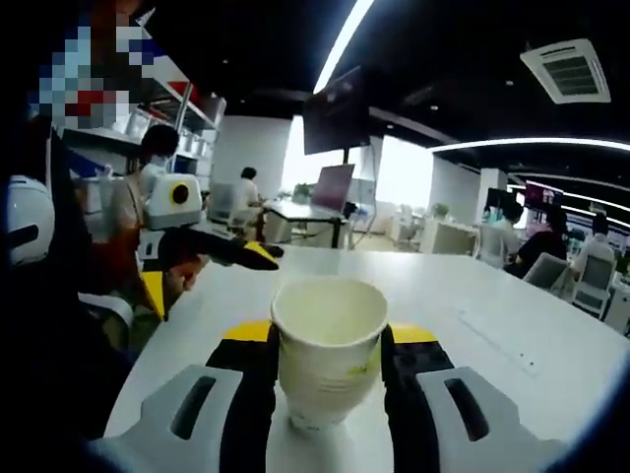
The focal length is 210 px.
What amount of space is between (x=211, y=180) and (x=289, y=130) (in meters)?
2.24

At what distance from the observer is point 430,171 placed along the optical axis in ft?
17.86

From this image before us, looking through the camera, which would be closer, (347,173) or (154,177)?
(154,177)

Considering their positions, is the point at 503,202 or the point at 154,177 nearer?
the point at 154,177

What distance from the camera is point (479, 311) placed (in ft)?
1.29

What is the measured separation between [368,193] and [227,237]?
16.593 ft

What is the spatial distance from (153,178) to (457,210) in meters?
7.06

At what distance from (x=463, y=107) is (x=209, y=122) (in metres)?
4.18

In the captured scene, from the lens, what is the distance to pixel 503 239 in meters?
1.59

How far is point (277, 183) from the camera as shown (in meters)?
4.70

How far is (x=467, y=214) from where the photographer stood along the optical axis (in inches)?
228.48

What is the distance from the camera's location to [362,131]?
73.0 cm

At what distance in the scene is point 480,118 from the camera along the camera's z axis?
271.0cm

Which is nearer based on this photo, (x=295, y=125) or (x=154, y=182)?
(x=154, y=182)

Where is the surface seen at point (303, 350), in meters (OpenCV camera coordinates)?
(-0.011, 0.058, 0.087)

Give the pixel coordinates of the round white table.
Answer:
[512,315]

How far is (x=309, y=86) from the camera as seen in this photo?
3078 mm

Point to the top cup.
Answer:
(330, 345)

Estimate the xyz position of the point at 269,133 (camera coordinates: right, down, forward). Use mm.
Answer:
(-1379, -2279, 4465)
